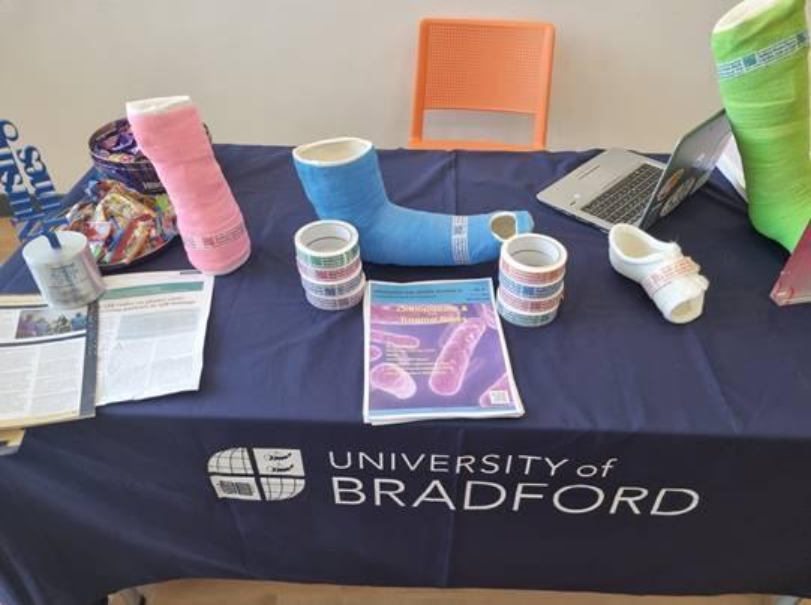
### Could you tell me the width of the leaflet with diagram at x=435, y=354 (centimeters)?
24.0

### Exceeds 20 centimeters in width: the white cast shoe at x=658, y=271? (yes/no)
No.

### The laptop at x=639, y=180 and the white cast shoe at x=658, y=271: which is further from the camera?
laptop

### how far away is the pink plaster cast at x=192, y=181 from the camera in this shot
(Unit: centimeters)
117.2

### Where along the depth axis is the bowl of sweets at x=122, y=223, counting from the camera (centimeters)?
131.0

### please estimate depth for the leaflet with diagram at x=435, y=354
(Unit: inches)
44.7

